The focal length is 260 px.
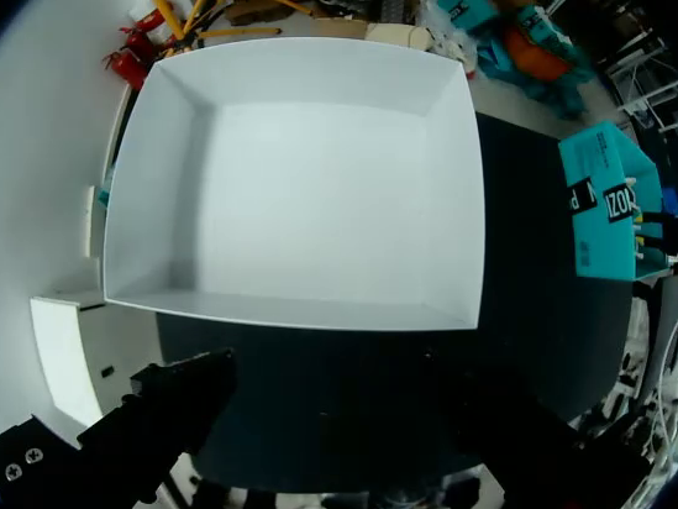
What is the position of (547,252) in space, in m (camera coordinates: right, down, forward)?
(0.385, -0.008, 0.368)

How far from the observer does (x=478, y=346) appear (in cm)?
35.5

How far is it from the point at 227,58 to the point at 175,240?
261mm

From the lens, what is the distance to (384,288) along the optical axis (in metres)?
0.347

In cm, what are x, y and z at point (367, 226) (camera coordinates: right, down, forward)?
(3.8, -3.7, 34.7)

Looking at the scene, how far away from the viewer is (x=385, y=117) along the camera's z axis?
35.2 cm

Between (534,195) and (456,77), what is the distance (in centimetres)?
27.2

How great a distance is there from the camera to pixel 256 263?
0.337 m

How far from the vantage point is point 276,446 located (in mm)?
333

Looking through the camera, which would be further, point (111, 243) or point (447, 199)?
point (447, 199)

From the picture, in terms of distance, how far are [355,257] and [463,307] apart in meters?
0.157

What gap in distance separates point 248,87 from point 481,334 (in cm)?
50.5

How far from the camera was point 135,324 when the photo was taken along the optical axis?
68.3 centimetres

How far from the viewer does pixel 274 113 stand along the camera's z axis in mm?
342

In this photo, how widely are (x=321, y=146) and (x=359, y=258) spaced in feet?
0.544

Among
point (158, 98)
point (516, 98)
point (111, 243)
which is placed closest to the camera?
point (111, 243)

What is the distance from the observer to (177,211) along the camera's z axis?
0.330 m

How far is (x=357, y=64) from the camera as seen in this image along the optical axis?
252mm

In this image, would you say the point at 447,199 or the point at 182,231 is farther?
the point at 182,231

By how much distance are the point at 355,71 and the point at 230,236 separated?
0.897 feet

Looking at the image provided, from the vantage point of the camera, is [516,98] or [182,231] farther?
[516,98]

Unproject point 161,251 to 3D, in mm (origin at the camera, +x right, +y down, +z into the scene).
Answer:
(-244, -7, 299)

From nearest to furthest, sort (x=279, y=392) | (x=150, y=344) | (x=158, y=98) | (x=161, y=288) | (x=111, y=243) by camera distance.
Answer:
(x=111, y=243) → (x=158, y=98) → (x=161, y=288) → (x=279, y=392) → (x=150, y=344)
